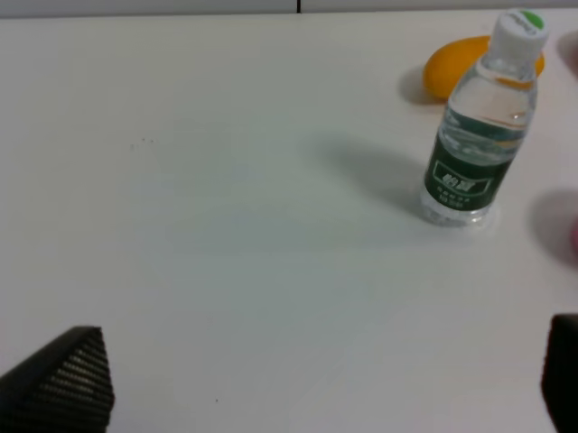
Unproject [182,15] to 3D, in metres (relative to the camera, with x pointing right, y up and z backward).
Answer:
(-0.126, 0.237, -0.664)

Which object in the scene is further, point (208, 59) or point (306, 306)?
point (208, 59)

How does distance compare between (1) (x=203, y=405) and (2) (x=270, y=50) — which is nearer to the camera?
(1) (x=203, y=405)

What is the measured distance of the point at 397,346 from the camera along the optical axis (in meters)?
0.387

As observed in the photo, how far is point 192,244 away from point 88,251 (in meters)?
0.082

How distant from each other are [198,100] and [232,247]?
0.194 m

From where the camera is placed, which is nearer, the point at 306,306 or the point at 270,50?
the point at 306,306

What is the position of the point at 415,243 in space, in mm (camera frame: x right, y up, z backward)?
(104, -24, -446)

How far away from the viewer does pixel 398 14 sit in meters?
0.671

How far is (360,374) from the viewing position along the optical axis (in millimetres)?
373

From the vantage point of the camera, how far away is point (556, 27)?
2.158ft

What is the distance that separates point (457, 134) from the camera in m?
0.393

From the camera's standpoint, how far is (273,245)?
444 mm

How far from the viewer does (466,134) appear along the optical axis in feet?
1.270

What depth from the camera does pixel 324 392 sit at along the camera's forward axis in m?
0.365

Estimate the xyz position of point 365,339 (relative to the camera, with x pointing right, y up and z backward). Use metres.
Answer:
(0.055, -0.090, -0.390)

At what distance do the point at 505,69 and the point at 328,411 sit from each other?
9.79 inches

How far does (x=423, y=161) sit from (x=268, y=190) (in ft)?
0.483

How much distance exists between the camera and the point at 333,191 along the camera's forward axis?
19.02 inches

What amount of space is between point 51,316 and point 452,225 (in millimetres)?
318

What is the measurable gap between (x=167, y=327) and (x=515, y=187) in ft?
1.046
